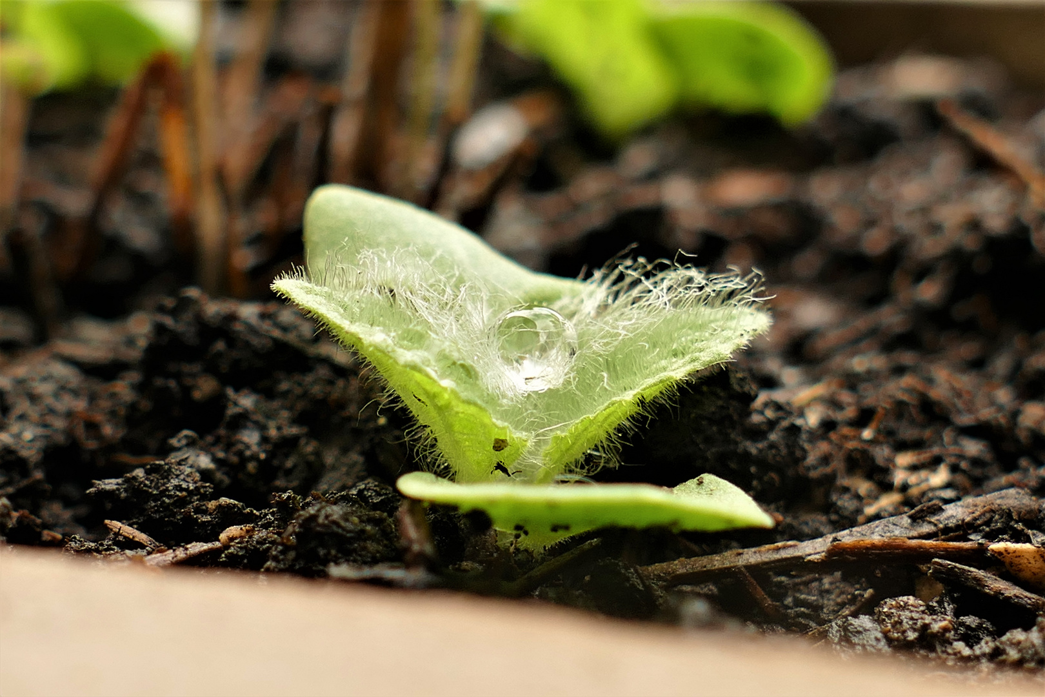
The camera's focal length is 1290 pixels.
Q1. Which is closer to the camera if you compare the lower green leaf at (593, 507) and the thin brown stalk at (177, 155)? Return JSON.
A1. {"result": "lower green leaf"}

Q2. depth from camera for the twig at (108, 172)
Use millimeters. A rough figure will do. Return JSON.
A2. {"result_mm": 101}

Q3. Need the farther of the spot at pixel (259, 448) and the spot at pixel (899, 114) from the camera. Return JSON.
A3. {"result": "spot at pixel (899, 114)"}

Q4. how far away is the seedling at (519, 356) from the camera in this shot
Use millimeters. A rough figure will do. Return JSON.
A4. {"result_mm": 68}

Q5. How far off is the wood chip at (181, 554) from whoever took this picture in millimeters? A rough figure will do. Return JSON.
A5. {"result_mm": 63}

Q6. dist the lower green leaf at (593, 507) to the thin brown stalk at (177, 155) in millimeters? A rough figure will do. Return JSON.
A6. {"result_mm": 60}

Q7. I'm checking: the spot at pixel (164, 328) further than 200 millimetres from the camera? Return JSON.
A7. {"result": false}

